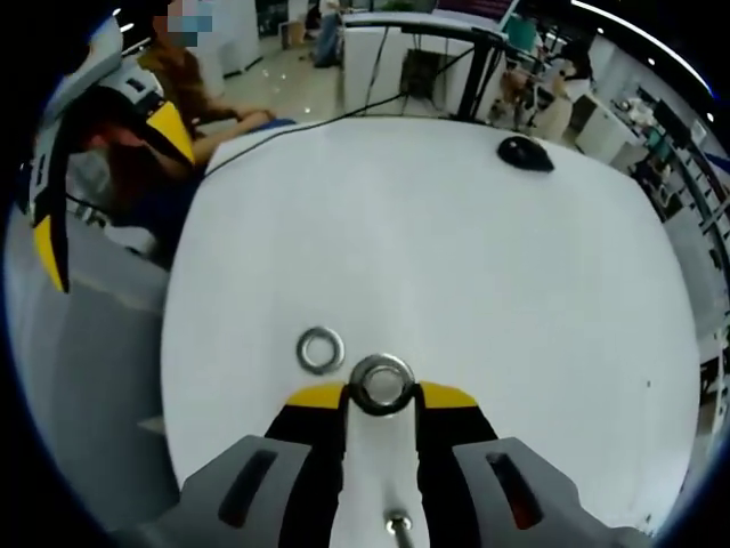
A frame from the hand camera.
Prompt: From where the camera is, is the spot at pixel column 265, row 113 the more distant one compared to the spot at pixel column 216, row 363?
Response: yep

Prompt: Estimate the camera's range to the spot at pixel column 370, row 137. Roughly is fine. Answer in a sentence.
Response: Measured from the camera, the spot at pixel column 370, row 137 is 28 centimetres away.

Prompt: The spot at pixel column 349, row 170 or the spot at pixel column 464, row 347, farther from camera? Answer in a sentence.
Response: When the spot at pixel column 349, row 170 and the spot at pixel column 464, row 347 are compared by camera distance, the farther is the spot at pixel column 349, row 170.

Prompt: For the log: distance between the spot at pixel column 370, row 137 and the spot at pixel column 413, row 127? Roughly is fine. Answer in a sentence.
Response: Measured point to point, the spot at pixel column 370, row 137 and the spot at pixel column 413, row 127 are 7 centimetres apart.

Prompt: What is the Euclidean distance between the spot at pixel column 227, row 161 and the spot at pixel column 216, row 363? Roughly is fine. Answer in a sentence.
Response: A straight line from the spot at pixel column 227, row 161 to the spot at pixel column 216, row 363 would be 25 centimetres long.

